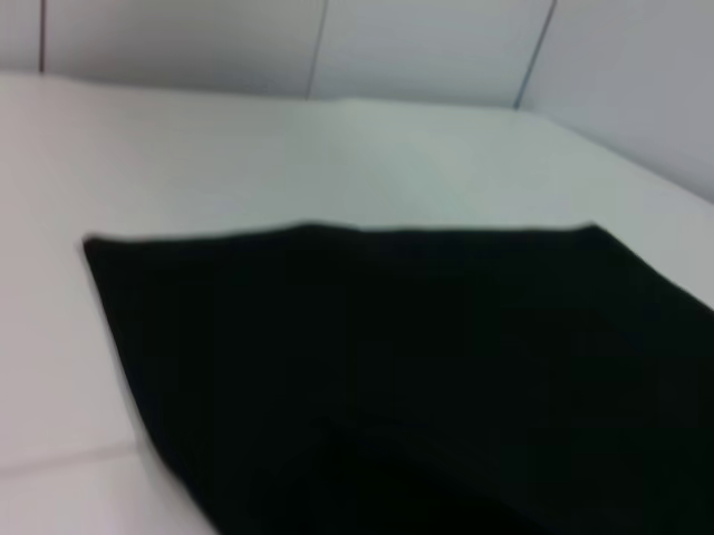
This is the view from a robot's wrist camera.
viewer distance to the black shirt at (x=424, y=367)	45 cm.
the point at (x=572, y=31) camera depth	109 cm.
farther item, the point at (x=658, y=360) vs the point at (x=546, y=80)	The point at (x=546, y=80).
